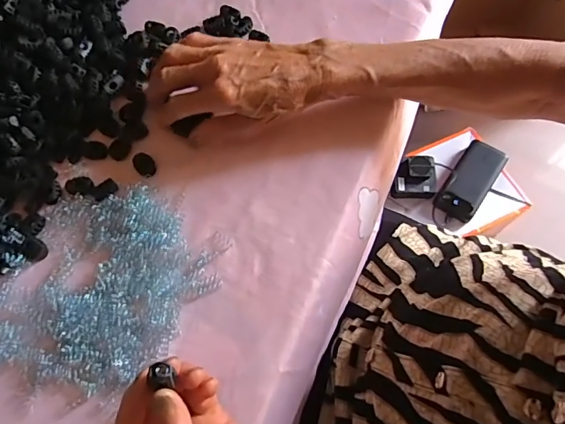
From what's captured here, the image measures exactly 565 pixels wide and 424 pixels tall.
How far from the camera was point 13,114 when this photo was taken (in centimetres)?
38.0

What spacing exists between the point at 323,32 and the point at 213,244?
9.68 inches

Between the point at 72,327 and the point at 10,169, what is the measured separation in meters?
0.153

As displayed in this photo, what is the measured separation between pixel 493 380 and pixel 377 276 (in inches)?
7.34

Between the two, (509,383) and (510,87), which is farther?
(510,87)

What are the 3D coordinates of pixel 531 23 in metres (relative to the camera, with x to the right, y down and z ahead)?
(0.588, -0.445, 1.031)

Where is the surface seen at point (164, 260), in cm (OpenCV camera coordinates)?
(-9.6, 3.9, 35.6)

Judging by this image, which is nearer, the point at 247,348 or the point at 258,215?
the point at 247,348

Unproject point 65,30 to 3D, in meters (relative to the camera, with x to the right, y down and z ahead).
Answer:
(-0.210, -0.175, 0.422)

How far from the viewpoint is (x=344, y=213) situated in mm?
376

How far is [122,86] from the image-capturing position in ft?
1.372

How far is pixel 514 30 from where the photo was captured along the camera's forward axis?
1.050 metres

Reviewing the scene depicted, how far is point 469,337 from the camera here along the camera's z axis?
1.100 feet

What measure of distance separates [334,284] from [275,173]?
0.112m

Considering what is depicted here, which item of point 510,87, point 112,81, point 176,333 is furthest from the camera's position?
point 112,81

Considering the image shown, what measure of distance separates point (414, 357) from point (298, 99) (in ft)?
0.761

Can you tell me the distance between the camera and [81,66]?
0.411 m

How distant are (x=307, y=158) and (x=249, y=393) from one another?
0.203 metres

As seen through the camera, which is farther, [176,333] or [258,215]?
[258,215]

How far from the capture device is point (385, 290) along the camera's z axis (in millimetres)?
468

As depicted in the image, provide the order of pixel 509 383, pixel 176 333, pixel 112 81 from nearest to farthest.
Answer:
pixel 509 383 < pixel 176 333 < pixel 112 81

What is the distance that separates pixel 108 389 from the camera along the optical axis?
1.054 ft

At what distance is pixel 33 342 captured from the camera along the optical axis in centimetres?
33.5
